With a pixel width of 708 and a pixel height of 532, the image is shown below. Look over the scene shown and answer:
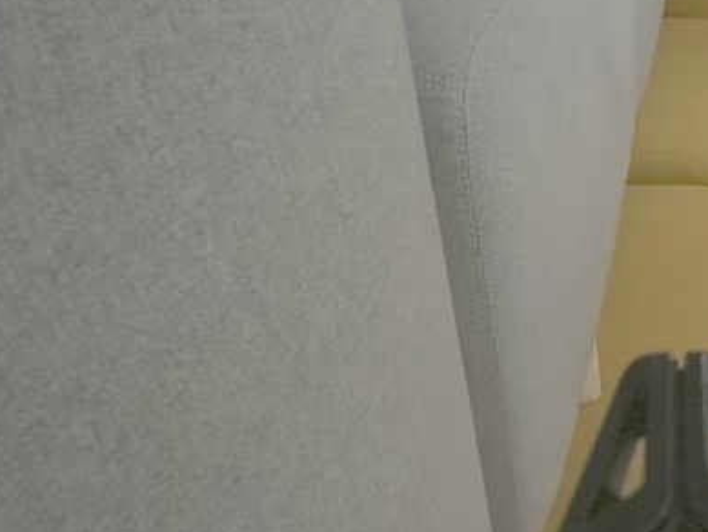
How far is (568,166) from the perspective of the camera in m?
0.847

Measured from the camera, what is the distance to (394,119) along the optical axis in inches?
15.10

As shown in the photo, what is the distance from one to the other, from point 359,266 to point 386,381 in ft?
0.162

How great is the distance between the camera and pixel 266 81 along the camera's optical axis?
0.894ft

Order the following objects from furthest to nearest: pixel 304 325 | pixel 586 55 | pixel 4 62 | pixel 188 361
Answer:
pixel 586 55, pixel 304 325, pixel 188 361, pixel 4 62

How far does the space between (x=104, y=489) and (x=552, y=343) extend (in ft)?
2.195

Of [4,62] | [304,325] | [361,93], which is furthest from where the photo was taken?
[361,93]

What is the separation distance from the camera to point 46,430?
0.641 ft

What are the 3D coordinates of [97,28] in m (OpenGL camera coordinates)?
(-0.049, 0.048, -0.209)

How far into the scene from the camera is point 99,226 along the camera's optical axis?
0.209 metres

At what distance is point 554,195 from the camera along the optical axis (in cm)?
78.9

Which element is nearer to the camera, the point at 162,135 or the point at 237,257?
the point at 162,135

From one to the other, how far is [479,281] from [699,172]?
121.1 cm

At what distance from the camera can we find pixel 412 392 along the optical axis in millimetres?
381

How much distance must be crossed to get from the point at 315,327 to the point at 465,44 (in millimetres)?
422

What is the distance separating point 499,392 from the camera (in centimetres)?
74.9

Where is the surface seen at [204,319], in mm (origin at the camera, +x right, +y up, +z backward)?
(-34, -13, -241)

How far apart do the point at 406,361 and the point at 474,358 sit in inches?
14.15

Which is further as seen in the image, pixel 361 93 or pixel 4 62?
pixel 361 93

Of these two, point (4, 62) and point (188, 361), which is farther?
point (188, 361)

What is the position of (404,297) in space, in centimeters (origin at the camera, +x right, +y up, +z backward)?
(2.1, -1.3, -37.9)

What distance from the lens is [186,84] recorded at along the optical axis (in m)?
0.237

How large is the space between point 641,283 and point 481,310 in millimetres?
783
